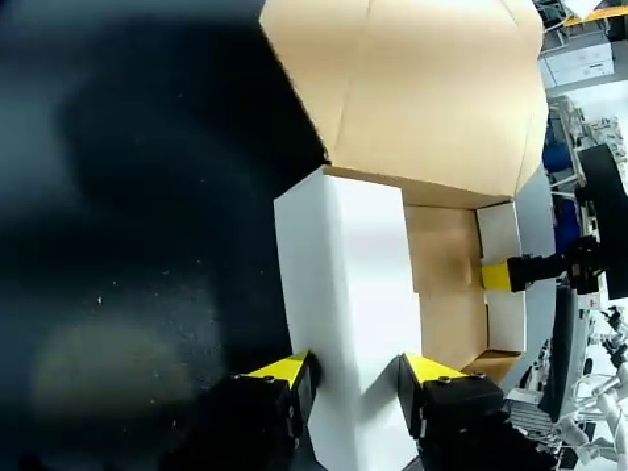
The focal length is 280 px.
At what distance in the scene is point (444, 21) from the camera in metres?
0.088

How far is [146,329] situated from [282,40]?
0.108m

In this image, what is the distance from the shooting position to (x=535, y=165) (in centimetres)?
18.5

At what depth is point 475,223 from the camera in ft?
0.697

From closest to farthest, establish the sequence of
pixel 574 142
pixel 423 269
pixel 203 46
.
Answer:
pixel 203 46
pixel 423 269
pixel 574 142

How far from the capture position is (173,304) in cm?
9.5

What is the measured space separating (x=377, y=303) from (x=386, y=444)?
65 mm

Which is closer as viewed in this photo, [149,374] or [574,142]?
[149,374]

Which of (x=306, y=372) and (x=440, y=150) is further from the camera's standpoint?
(x=440, y=150)

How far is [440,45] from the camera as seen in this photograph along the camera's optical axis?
0.092 metres

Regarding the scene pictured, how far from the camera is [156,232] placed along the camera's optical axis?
0.313 feet

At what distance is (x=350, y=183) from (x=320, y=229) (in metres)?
0.020

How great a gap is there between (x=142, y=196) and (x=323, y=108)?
0.074 m

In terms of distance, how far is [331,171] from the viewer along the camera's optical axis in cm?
9.7

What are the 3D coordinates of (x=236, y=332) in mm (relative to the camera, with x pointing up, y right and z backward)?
(-39, -33, -107)

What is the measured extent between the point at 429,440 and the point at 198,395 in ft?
0.290

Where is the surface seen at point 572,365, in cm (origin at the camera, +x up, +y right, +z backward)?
(-60.0, 117.9, -76.2)

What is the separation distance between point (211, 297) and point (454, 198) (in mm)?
150

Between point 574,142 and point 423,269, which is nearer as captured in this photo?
point 423,269

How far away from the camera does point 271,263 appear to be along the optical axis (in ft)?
0.393

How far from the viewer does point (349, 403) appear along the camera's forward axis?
0.089 m

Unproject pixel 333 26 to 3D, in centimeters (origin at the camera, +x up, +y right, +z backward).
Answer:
(6.8, 0.3, -7.1)

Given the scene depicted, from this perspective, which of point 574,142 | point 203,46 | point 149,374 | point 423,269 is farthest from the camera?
point 574,142
